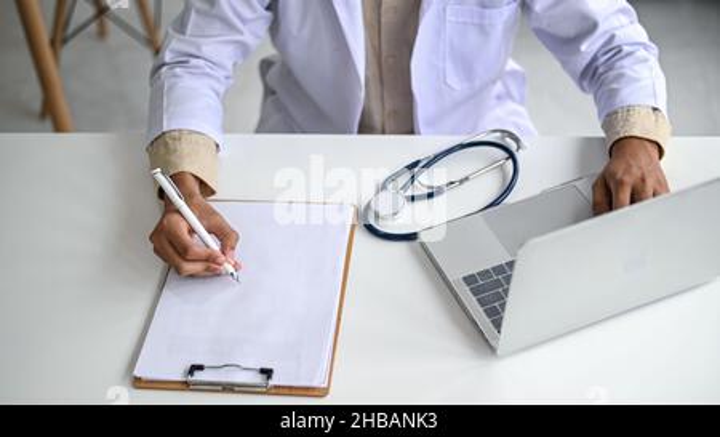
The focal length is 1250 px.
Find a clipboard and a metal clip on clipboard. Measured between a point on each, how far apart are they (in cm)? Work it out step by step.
Clipboard: pixel (260, 370), depth ≈ 140.9 cm
Metal clip on clipboard: pixel (226, 378), depth ≈ 140.1 cm
Difference across the image ≈ 3.8 cm
Depth difference = 140.9 − 140.1 = 0.8 cm
Distance = √(difference across the image² + depth difference²) = √(3.8² + 0.8²) = 3.9 cm
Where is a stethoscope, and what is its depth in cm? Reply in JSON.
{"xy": [416, 168], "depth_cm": 164.1}
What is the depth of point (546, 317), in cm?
138.8
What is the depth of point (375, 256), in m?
1.540
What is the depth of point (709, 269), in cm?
146.1
